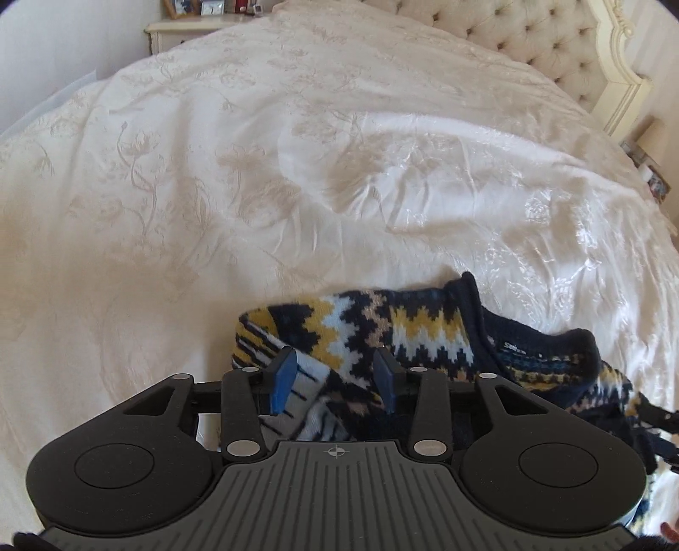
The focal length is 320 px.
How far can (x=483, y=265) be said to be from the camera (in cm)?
27.1

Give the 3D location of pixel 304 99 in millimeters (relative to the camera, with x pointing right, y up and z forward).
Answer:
(-47, 275, 414)

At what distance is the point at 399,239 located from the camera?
0.255m

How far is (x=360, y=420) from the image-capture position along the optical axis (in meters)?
0.176

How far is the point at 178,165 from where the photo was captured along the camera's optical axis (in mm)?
269

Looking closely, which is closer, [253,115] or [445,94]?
[253,115]

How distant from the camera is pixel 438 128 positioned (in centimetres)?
43.1

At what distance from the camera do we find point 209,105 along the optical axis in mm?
345

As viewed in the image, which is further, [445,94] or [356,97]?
[445,94]

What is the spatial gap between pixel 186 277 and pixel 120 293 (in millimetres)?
52

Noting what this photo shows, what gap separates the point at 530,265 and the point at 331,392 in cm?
26.2

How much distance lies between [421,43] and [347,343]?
1.032 metres

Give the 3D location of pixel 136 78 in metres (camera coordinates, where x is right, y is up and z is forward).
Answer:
(-0.317, 0.326, 0.347)

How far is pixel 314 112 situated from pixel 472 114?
0.398 meters

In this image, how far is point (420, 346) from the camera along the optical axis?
0.708 feet

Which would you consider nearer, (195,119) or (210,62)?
(195,119)

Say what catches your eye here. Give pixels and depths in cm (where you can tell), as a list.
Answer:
- tufted cream headboard [530, 46]: 91.1 cm
- nightstand [186, 30]
- small knitted sweater [382, 326]: 20.9 cm
- cream bedspread [254, 190]: 26.9 cm

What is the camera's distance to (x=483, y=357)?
22.4cm
